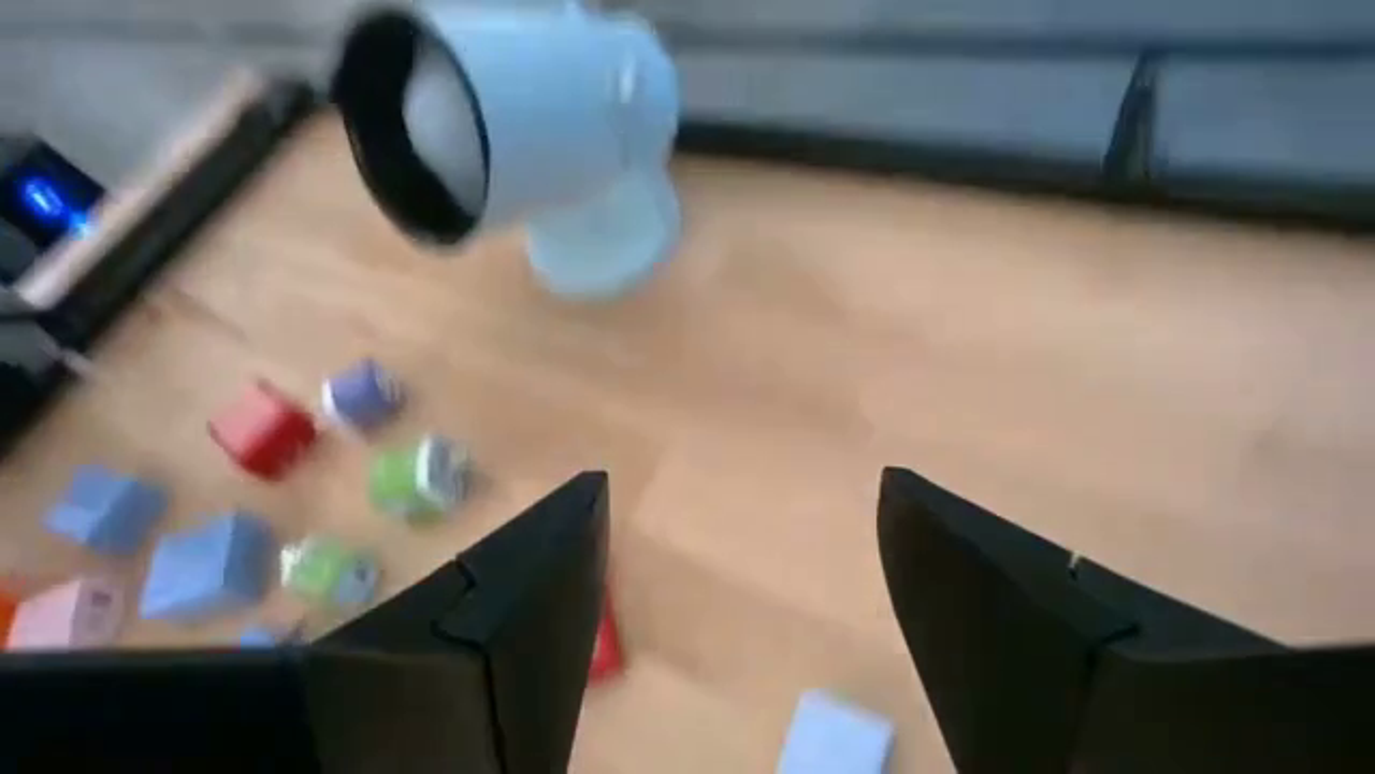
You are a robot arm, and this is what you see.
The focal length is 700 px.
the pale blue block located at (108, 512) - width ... 58 mm
